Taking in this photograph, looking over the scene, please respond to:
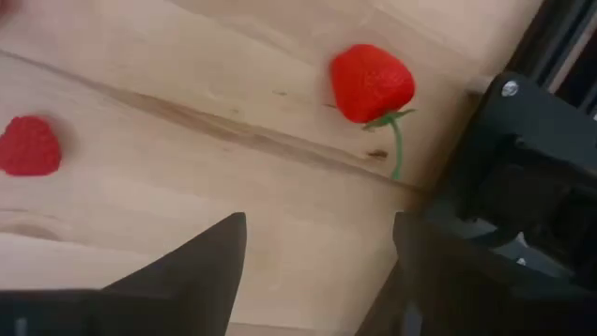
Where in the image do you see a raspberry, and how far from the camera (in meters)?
[29,147], 0.137 meters

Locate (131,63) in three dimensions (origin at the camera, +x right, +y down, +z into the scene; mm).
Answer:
(-82, -52, 148)

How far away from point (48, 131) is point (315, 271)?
18.5 cm

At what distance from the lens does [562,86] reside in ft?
0.689

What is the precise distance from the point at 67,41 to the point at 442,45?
20.4cm

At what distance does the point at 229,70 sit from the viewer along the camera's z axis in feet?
0.529

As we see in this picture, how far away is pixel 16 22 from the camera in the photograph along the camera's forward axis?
13.1 centimetres

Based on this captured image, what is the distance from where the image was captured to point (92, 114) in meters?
0.151

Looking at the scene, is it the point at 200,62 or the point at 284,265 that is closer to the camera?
the point at 200,62

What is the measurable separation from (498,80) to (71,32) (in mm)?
226

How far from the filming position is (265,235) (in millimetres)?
205

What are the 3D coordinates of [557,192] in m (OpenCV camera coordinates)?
(0.130, 0.013, 0.152)

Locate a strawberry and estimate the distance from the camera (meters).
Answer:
(372,83), 0.151 meters

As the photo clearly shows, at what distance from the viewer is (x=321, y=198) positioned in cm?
20.6

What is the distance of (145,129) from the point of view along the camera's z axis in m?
0.161

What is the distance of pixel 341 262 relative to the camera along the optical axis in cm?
23.3

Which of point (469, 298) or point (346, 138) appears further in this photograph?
point (346, 138)

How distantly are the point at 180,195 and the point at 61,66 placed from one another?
0.086m

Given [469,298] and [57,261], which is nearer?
[469,298]
